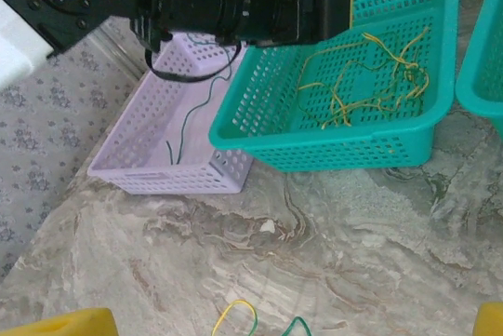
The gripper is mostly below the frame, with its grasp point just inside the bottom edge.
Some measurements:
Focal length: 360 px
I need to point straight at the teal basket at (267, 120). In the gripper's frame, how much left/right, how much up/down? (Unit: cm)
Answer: left: 3.3 centimetres, down: 5.6 centimetres
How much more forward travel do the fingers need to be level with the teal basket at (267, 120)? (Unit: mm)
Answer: 406 millimetres
